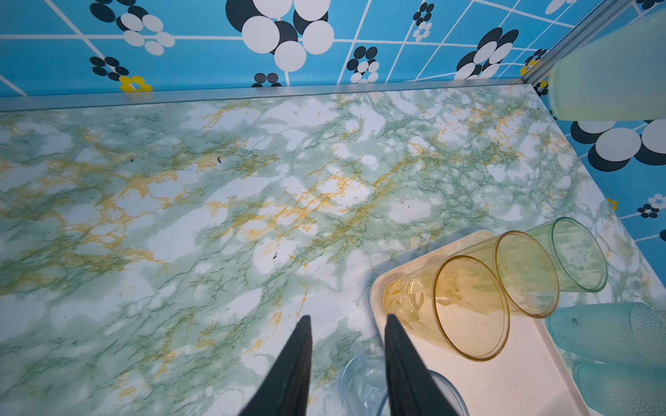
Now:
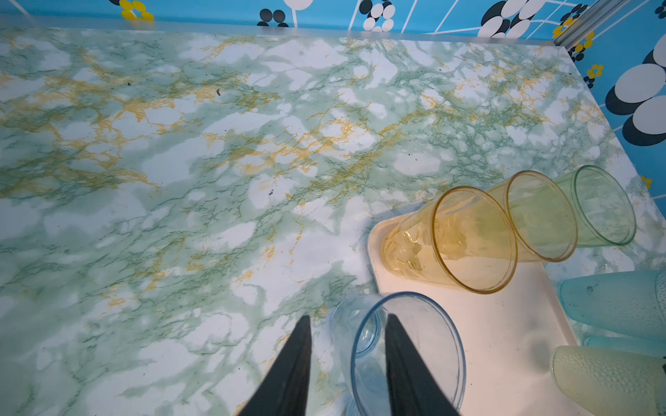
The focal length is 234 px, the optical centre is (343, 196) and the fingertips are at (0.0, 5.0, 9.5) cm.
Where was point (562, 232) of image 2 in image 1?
[545, 285]
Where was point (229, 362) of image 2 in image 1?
out of view
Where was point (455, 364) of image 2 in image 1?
out of view
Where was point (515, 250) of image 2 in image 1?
[507, 311]
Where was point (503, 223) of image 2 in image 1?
[494, 286]
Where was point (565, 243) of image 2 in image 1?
[548, 298]
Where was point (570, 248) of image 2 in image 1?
[554, 302]
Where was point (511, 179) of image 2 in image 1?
[498, 239]
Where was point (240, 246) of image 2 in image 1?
[248, 315]
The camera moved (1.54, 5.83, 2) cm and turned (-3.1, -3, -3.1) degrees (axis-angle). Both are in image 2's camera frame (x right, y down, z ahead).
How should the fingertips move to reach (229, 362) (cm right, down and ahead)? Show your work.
Same point in image 1: out of view, so can't triangulate
Estimated depth ≈ 24.1 cm
Right of the camera ≈ -11.9 cm
Down from the camera ≈ 16.2 cm
From the fingertips = (right, down, depth) - fingertips = (-11.9, 16.2, 24.1) - (0.0, 5.0, 9.5) = (-11.9, 11.2, 14.6) cm
Between the fingers? no
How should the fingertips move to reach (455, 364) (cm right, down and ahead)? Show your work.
Same point in image 1: out of view, so can't triangulate
Estimated depth ≈ 17.4 cm
Right of the camera ≈ 8.3 cm
Down from the camera ≈ 11.8 cm
From the fingertips = (right, down, depth) - fingertips = (8.3, 11.8, 17.4) - (0.0, 5.0, 9.5) = (8.3, 6.8, 7.9) cm
Between the fingers? no
